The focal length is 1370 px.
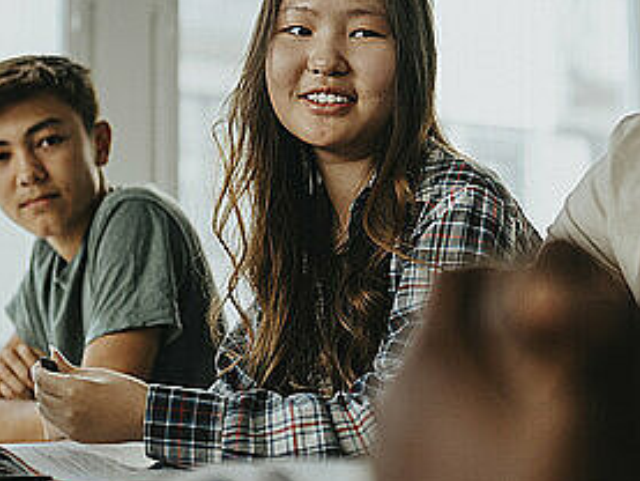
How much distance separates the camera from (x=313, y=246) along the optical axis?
4.93 ft

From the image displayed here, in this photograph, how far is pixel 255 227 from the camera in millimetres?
1513

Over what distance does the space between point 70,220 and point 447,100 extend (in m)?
1.41

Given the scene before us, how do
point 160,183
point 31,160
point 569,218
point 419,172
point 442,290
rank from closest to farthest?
point 442,290 → point 569,218 → point 419,172 → point 31,160 → point 160,183

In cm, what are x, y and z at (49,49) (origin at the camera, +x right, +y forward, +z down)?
(-60, 314, -42)

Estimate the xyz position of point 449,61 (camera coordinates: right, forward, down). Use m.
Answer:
(0.32, 3.43, -0.45)

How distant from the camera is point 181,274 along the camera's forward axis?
82.4 inches

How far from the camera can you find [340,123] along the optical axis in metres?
1.49

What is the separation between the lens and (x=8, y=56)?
3.10 m

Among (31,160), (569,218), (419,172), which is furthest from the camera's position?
(31,160)

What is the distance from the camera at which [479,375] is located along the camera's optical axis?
0.25 m

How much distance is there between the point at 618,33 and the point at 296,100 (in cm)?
240

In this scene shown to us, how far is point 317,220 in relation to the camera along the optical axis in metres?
1.54

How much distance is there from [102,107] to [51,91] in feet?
3.00

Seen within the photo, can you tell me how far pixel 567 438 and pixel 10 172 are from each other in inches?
78.9

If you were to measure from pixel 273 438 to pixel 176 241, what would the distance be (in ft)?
3.50

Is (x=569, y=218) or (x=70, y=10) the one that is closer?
(x=569, y=218)

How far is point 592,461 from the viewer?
0.82ft

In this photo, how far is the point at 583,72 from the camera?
142 inches

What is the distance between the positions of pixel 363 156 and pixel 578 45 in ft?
7.28

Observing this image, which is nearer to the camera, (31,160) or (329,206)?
(329,206)

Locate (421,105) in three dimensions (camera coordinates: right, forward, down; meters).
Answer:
(0.11, 1.51, -0.15)

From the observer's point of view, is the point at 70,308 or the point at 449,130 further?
the point at 449,130
